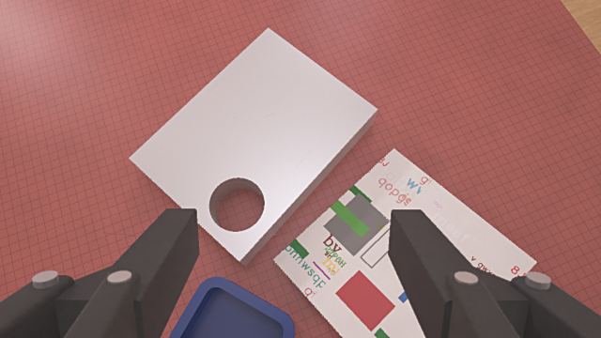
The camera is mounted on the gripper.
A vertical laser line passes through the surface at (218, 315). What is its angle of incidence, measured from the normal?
About 0°
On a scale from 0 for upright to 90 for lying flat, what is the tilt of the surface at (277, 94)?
About 90°
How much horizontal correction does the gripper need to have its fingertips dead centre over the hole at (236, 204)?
About 87mm
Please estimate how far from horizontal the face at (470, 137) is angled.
About 0°
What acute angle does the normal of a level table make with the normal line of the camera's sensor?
About 19°
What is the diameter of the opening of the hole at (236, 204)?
About 49mm
